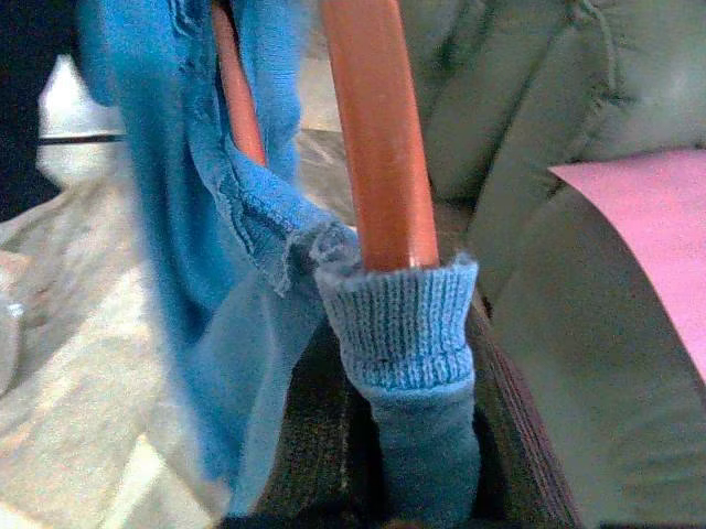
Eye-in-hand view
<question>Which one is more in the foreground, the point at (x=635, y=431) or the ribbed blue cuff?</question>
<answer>The ribbed blue cuff</answer>
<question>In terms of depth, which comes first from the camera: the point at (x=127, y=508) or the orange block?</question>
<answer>No orange block in this image</answer>
